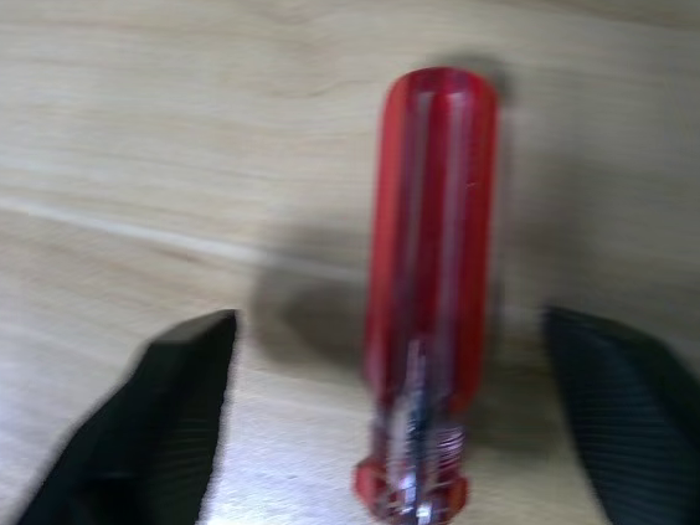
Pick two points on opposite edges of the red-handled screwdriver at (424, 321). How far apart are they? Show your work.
True size ≈ 2.3 cm
Opposite edges: (366, 317), (484, 326)
Size in pixels = √((484 - 366)² + (326 - 317)²) = 118 px
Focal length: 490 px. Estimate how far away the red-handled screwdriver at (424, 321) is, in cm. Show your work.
Depth = focal length × true size / size in pixels = 490 × 2.3 / 118 = 9.6 cm
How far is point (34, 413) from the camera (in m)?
0.124
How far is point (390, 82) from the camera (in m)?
0.112
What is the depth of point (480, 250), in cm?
9.4
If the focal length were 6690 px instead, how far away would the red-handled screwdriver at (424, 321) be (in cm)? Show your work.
Depth = focal length × true size / size in pixels = 6690 × 2.3 / 118 = 130.4 cm
